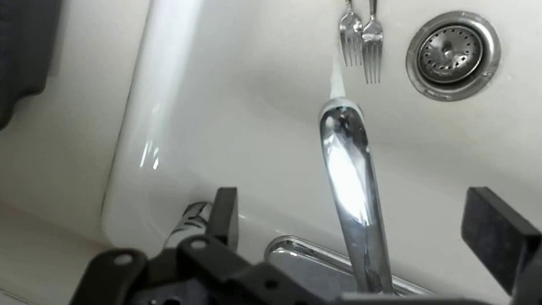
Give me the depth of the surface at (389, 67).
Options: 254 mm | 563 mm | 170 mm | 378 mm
563 mm
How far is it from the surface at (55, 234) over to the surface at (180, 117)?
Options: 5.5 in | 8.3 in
8.3 in
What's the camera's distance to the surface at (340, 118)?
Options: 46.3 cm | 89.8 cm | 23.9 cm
23.9 cm
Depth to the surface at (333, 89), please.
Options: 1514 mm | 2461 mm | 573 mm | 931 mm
573 mm
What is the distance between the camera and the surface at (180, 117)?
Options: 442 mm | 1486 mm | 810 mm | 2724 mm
442 mm
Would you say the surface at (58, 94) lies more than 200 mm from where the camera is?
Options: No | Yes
Yes
